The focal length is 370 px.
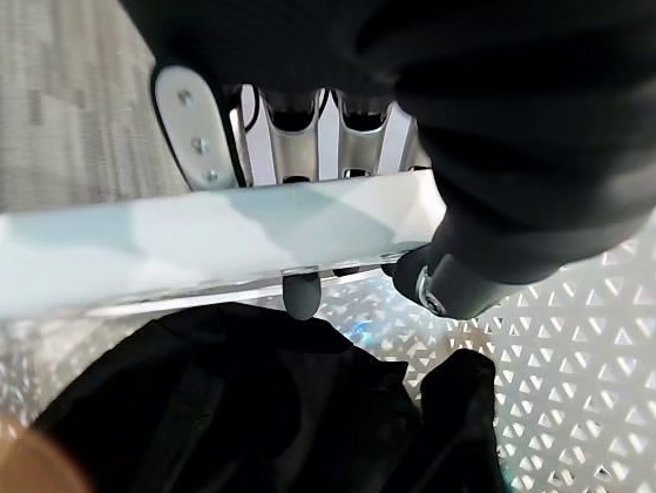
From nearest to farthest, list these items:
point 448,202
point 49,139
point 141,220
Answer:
point 448,202 < point 141,220 < point 49,139

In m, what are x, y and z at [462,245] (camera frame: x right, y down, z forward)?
(0.031, 0.000, 0.084)

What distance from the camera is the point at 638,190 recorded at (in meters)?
0.06

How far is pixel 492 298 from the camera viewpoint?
9.2 centimetres

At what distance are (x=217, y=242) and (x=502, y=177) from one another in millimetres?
73

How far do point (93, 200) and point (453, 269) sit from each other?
0.89 meters

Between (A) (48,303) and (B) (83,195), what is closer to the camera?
(A) (48,303)

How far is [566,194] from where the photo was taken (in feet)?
0.20

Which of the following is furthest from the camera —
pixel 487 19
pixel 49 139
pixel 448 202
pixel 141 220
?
pixel 49 139

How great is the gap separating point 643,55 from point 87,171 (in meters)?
0.96

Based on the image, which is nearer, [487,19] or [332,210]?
[487,19]

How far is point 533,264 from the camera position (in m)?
0.08

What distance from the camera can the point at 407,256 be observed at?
10.9cm

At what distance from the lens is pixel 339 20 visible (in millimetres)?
63

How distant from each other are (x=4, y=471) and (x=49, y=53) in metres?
1.01

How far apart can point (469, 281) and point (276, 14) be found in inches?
2.68

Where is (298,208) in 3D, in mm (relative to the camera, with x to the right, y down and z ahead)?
(-8, -11, 107)

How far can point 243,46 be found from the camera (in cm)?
7.4

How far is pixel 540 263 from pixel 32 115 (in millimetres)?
970

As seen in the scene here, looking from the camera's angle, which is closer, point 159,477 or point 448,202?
point 448,202

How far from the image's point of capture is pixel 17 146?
726 mm

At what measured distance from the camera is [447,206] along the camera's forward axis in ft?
0.27

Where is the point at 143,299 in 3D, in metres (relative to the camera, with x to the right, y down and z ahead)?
(-0.055, 0.016, 0.112)
